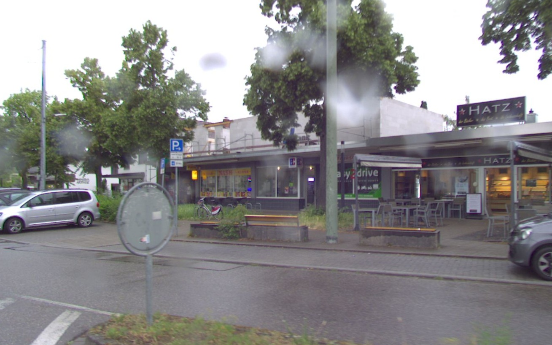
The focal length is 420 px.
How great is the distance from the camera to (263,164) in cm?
2875

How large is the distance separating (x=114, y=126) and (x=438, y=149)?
17.9m

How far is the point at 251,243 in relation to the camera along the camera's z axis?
12007 millimetres

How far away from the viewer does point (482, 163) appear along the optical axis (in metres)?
19.1

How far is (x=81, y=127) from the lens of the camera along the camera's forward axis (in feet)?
110

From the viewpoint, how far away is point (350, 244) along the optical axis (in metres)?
11.4

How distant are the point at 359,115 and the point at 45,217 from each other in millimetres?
15862

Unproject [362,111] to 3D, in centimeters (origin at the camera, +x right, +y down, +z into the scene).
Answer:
(474, -327, 2304)

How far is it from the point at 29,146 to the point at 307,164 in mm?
27426

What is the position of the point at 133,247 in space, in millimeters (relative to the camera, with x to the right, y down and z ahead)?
(-4109, 2114, 12278)

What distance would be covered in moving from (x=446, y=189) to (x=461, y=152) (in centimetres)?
693

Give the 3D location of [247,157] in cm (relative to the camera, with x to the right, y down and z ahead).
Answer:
(-183, -94, 2769)

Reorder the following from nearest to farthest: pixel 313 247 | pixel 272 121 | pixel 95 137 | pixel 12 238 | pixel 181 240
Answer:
1. pixel 313 247
2. pixel 181 240
3. pixel 12 238
4. pixel 272 121
5. pixel 95 137

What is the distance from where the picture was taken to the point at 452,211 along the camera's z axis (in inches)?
777

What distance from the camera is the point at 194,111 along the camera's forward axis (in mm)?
25549

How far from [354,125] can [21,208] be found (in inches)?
637

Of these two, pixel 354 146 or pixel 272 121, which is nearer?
pixel 272 121

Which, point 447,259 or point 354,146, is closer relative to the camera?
point 447,259

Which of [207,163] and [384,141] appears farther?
[207,163]

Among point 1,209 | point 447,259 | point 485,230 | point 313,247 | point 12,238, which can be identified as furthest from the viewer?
point 1,209

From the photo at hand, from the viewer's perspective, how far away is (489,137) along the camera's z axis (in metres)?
17.7

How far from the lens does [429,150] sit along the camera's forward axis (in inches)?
814

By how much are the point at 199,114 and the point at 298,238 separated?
15.7m
